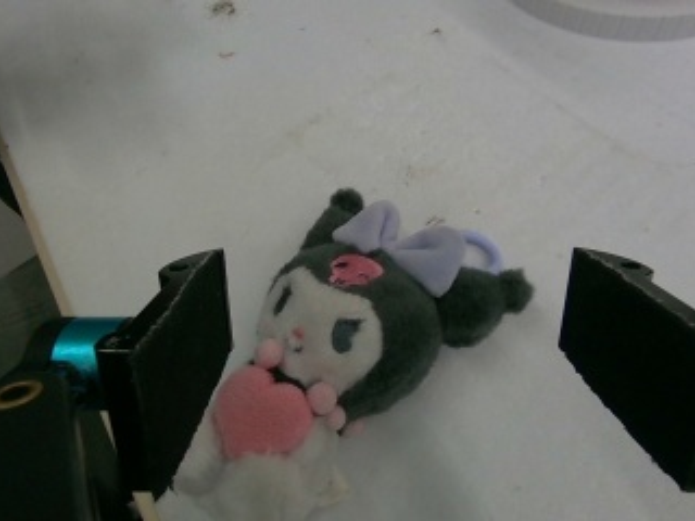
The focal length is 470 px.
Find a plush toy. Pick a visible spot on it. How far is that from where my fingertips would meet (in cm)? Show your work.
Where the fingertips would meet: at (384, 287), depth ≈ 11.2 cm
Plush toy: at (376, 298), depth ≈ 14.8 cm
Forward = object depth - fingertip depth = 14.8 - 11.2 = 3.6 cm
Right of the fingertips ≈ 0.1 cm
Down from the fingertips ≈ 0.6 cm
Total distance = √(forward² + right² + down²) = √(3.6² + 0.1² + 0.6²) = 3.7 cm
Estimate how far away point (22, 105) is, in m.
0.311
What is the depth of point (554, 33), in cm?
27.8
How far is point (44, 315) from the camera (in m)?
0.301
